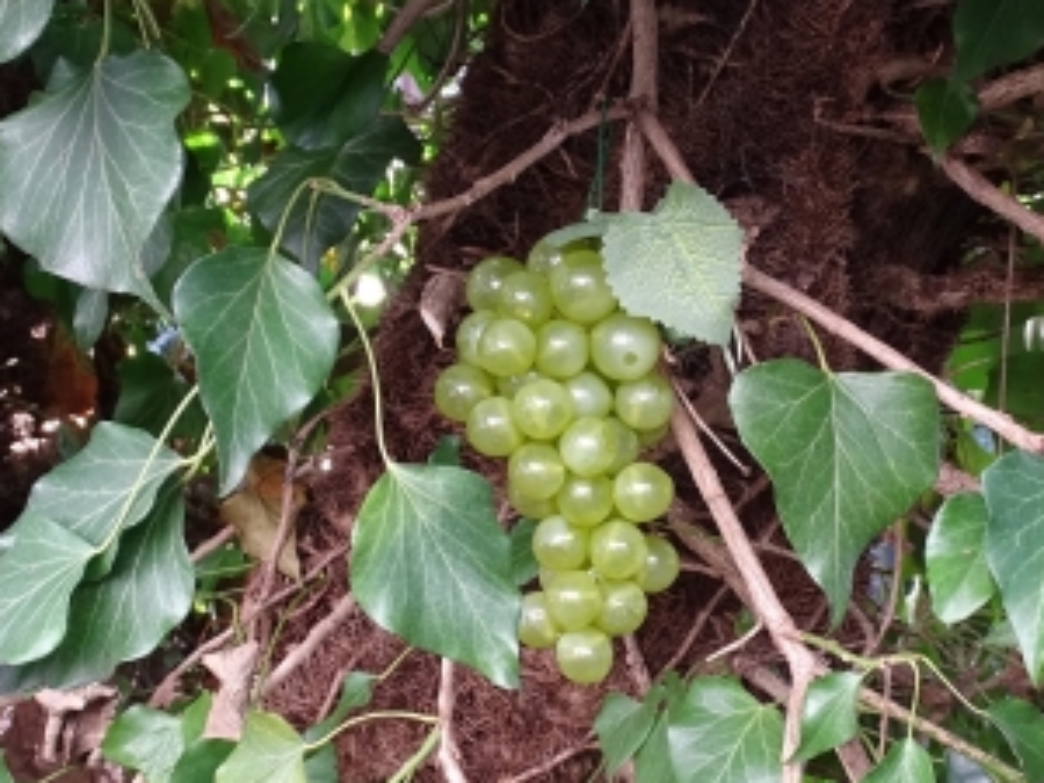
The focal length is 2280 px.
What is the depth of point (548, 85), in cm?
90.8
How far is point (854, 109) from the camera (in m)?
0.88
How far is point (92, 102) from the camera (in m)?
0.82
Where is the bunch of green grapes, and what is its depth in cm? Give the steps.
Location: (568, 440)
Opposite edges: (534, 248), (607, 676)
Span in the image = sqrt((607 - 534)**2 + (676 - 248)**2) = 434 px
Physical span ~ 15.3 cm
Distance = focal length * physical span / span in the image = 2280 * 15.3 / 434 = 80.4 cm
